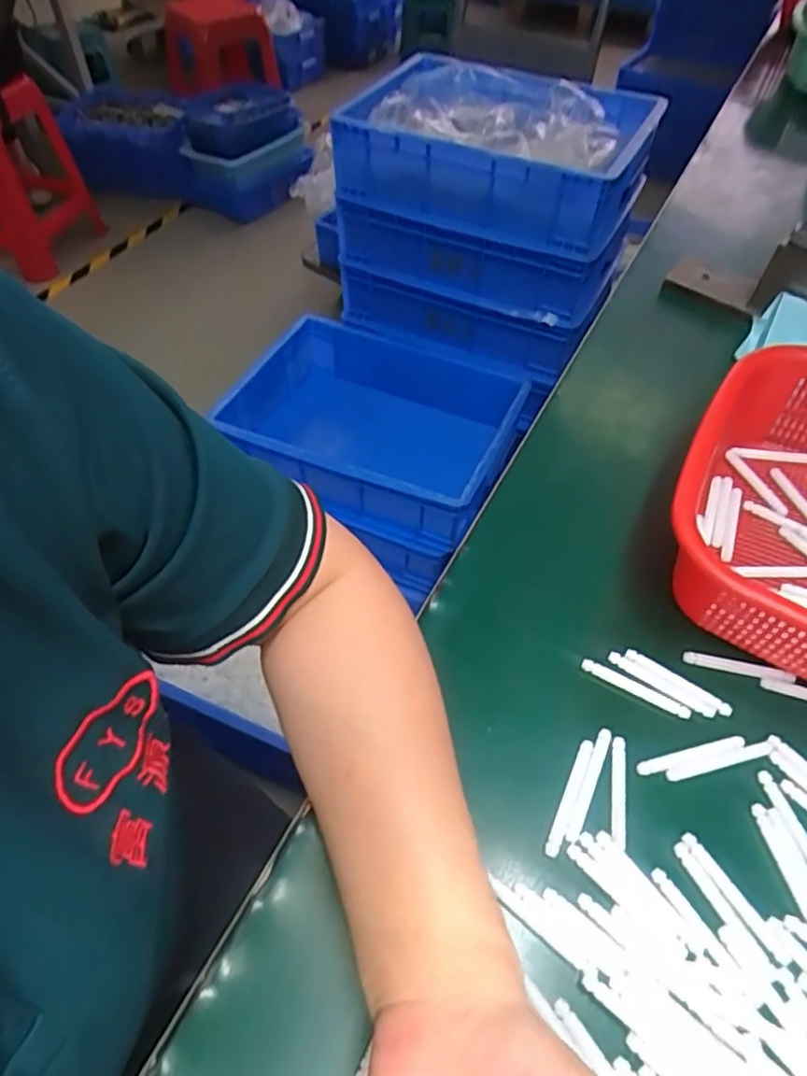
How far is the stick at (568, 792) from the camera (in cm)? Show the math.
Opposite edges: (589, 740), (548, 857)
Real size ≈ 5.9 cm
Size in the image = √((589 - 548)² + (857 - 740)²) = 124 px
Focal length ≈ 660 px
Depth = focal length · real size / size in the image = 660 · 5.9 / 124 = 31.4 cm
